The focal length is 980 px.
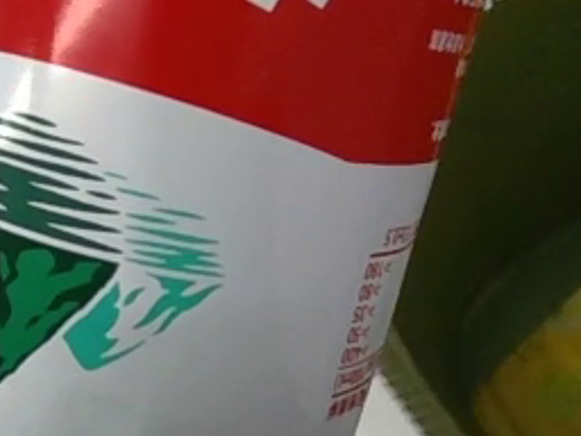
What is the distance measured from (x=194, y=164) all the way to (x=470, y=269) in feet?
1.340

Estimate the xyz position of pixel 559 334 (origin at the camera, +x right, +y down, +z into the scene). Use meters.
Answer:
(0.100, 0.046, 0.394)

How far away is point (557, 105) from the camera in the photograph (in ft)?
1.367

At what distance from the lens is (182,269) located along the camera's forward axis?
9.0 cm

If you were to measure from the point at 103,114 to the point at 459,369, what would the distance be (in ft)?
1.370

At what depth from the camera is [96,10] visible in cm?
8.4

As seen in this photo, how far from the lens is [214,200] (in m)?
0.089

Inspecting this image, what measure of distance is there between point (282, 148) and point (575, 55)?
32.7 cm

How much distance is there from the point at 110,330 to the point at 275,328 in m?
0.016

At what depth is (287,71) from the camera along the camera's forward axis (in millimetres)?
87

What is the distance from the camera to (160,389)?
0.092 meters

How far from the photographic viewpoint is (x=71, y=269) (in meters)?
0.089

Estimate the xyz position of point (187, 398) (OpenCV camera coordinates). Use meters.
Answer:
(-0.010, 0.017, 0.093)

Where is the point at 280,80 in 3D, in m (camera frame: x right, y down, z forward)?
(-0.001, -0.012, 0.087)

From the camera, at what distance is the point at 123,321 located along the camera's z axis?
3.55 inches

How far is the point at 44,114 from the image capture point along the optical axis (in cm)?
8.7
